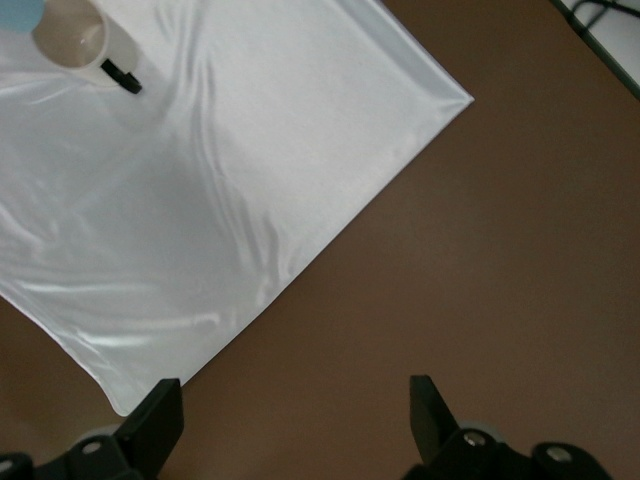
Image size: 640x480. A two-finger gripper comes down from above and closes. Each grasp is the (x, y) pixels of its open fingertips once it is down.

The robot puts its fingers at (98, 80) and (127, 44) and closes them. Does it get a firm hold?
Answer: No

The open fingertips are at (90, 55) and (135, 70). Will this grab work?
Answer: Yes

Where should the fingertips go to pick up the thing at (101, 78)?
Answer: [[94, 40], [139, 34]]

